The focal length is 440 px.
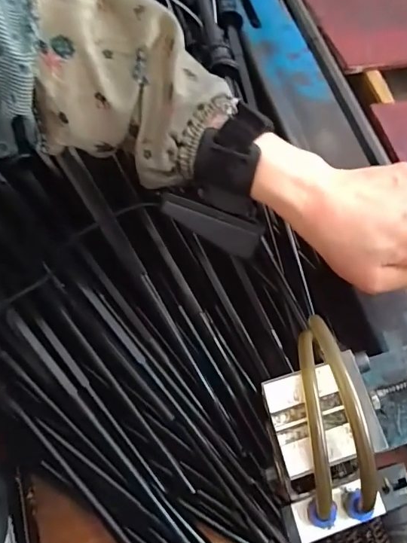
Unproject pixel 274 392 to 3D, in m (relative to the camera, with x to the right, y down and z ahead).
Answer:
(0.041, 0.066, 0.226)

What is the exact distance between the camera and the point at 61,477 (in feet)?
1.245

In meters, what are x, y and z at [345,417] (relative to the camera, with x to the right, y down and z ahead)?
(0.078, 0.079, 0.216)

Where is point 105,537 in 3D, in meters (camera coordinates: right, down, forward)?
(-0.072, 0.214, 0.355)

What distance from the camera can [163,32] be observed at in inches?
9.97

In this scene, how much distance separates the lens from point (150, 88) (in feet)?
0.843

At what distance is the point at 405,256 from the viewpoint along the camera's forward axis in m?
0.244

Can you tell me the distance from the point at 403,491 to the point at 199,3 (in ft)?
1.455

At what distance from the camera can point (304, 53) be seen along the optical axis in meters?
0.435

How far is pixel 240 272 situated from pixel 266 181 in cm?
11.5

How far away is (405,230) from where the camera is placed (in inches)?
9.43

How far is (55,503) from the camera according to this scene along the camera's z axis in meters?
0.374

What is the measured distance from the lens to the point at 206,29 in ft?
1.381

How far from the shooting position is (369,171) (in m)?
0.275
